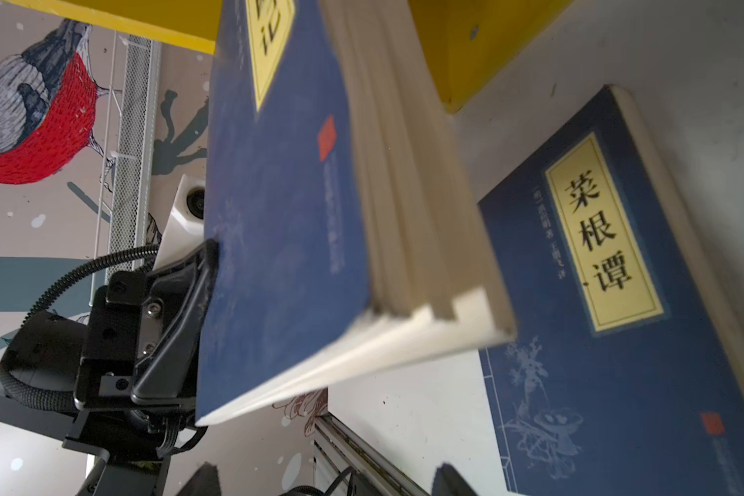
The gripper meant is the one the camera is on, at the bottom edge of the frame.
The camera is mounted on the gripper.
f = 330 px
With the gripper as reference, the yellow label near 618,288 sits to the right.
Measured along the approach axis, the fingertips are short of the yellow label near 618,288 by 3 in.
Seen from the wrist camera, the book near 638,419 is offset from the fingertips by 5 in to the right.
